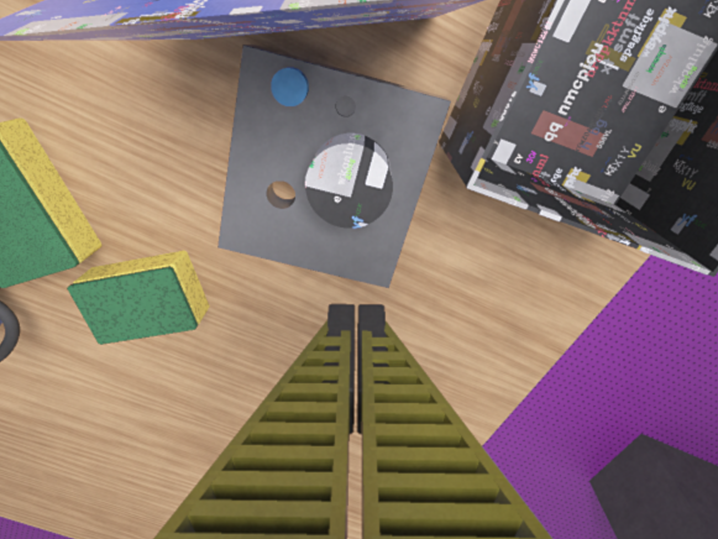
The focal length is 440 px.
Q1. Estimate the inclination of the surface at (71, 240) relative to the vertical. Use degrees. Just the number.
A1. 1

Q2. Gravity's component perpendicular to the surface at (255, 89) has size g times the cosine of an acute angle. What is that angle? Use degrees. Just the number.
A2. 0

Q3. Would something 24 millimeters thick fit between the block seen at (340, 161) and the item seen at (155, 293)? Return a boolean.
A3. True

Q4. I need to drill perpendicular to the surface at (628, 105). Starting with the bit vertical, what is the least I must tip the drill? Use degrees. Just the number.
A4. 0

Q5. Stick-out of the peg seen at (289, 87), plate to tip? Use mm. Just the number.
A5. 8

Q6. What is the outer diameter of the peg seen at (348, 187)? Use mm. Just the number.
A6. 54

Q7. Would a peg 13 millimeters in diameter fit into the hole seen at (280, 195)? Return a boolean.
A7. True

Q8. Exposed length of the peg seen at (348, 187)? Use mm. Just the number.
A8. 32

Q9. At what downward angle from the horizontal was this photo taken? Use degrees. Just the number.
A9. 62

